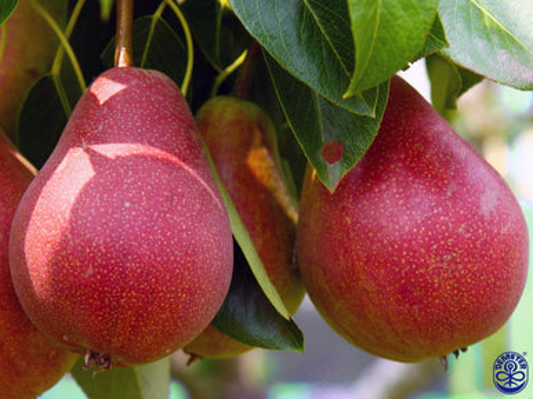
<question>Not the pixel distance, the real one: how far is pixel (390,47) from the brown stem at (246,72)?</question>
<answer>5.2 inches or so.</answer>
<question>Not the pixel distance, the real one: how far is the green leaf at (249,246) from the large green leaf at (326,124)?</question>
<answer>1.9 inches or so.</answer>
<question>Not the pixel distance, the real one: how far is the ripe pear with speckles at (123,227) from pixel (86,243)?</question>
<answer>0.5 inches or so.</answer>
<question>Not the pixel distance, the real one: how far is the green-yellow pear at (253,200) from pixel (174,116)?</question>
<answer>2.0 inches or so.</answer>
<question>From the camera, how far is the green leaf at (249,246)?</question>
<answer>Its depth is about 16.6 inches.</answer>
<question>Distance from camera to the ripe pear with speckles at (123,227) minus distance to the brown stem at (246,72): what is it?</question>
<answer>Estimated -3.9 inches.</answer>
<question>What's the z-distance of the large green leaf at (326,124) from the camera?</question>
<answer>The depth is 16.0 inches.</answer>
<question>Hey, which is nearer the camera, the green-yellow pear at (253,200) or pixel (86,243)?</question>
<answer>Pixel (86,243), by the look of it.</answer>
